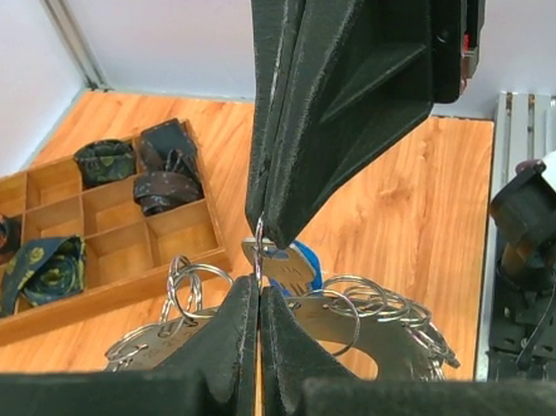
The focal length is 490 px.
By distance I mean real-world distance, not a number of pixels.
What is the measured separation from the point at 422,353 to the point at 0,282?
0.60m

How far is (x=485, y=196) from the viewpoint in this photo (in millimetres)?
636

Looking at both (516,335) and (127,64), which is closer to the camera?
(516,335)

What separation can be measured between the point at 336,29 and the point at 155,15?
2.508 ft

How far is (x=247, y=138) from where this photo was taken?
30.20 inches

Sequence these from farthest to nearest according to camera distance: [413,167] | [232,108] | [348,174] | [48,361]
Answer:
[232,108]
[413,167]
[48,361]
[348,174]

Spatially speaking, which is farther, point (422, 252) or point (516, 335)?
point (422, 252)

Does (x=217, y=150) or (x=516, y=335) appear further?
(x=217, y=150)

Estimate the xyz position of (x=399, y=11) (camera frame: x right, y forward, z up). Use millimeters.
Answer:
(38, 156, 61)

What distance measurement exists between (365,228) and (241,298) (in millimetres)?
520

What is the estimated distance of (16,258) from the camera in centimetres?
60.2

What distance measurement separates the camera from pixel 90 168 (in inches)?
26.67

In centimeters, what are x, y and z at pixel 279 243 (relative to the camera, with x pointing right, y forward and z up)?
(0.0, 14.3, -1.1)

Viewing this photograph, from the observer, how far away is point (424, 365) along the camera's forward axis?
0.642 feet

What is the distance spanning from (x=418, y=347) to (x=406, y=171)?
515 millimetres

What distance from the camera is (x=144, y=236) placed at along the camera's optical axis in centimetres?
64.8

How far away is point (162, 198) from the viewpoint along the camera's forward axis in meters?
0.61

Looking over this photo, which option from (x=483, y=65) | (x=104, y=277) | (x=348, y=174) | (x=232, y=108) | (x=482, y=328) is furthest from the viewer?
(x=232, y=108)

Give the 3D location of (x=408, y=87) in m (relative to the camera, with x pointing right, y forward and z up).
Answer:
(0.044, 0.171, 0.041)

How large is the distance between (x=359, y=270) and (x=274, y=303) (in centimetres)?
48.6

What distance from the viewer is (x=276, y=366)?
0.08m

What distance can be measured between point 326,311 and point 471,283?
17.21 inches

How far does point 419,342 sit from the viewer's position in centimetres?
19.1
